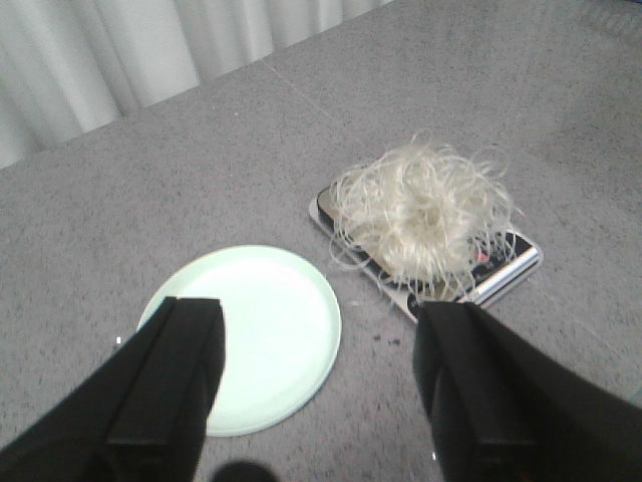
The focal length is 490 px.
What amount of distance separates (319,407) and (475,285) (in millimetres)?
176

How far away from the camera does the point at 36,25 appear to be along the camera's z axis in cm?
56.7

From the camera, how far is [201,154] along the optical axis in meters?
0.630

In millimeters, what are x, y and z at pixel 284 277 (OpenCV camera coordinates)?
(-37, 58, 487)

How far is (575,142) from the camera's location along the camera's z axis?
0.594 m

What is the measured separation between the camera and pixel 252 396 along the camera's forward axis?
0.413 metres

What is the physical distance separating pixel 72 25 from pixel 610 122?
2.182 feet

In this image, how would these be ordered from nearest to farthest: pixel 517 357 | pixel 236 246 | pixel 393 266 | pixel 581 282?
pixel 517 357, pixel 393 266, pixel 581 282, pixel 236 246

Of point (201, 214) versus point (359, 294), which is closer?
point (359, 294)

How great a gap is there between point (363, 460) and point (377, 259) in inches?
6.61

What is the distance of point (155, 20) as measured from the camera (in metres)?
0.645

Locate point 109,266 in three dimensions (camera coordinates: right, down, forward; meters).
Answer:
(-0.223, 0.050, 0.522)

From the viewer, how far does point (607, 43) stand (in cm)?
72.3

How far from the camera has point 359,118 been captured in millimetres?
654

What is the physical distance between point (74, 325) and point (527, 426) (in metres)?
0.487

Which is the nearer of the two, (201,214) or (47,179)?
(201,214)

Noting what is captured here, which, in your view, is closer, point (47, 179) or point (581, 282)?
point (581, 282)

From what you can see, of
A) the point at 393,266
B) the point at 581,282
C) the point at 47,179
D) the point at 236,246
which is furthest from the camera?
the point at 47,179

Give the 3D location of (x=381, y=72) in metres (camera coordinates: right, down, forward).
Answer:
(0.087, -0.212, 0.719)

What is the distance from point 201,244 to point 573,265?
37.8cm

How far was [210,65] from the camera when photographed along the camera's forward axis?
2.443ft

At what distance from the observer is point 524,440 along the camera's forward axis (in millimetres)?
76

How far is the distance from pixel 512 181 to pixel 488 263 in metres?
0.141
